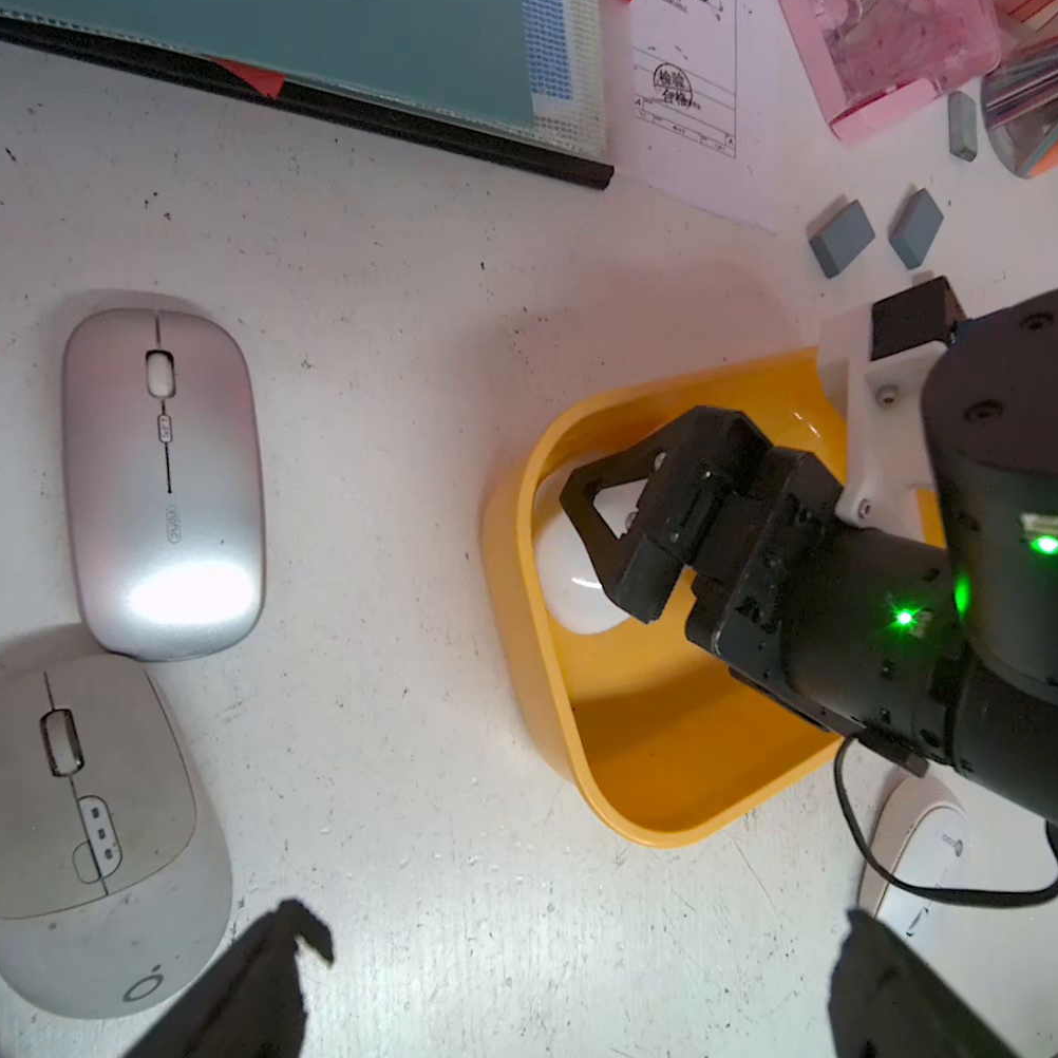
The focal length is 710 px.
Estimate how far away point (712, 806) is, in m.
0.30
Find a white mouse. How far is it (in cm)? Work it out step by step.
Position in the image: (88, 838)
Endpoints: (31, 674), (135, 1011)
Size in the image = √((135 - 31)² + (1011 - 674)²) = 353 px
Real size ≈ 10.1 cm
Distance = focal length · real size / size in the image = 710 · 10.1 / 353 = 20.3 cm
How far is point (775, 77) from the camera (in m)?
0.41
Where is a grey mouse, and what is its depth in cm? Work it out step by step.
Position in the image: (157, 390)
Endpoints: (150, 310), (176, 659)
Size in the image = √((176 - 150)² + (659 - 310)²) = 350 px
Real size ≈ 11.0 cm
Distance = focal length · real size / size in the image = 710 · 11.0 / 350 = 22.3 cm
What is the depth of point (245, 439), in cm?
24.5
